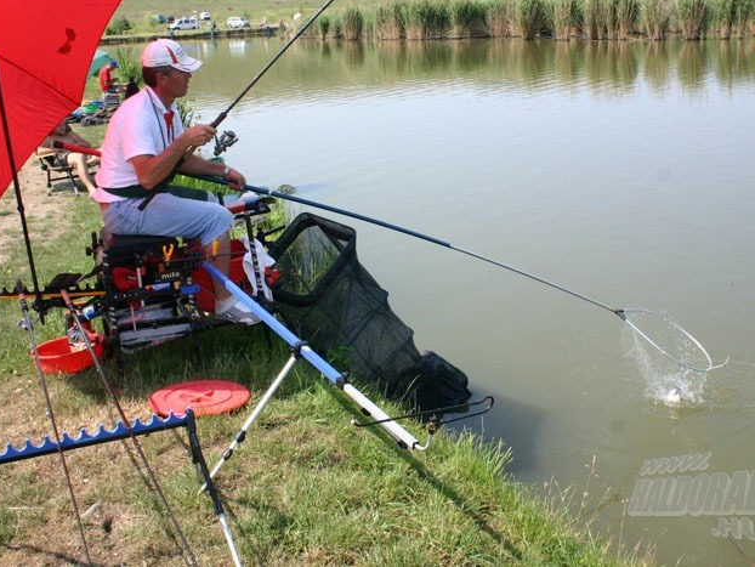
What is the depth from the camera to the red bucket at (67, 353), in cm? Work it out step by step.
Edges: (39, 360), (104, 348)
Physical size parallel to the image plane ≈ 35.6 cm
Size in pixels = √((104 − 39)² + (360 − 348)²) = 66 px
Focal length ≈ 850 px
Distance = focal length × physical size ÷ size in pixels = 850 × 35.6 ÷ 66 = 458.5 cm
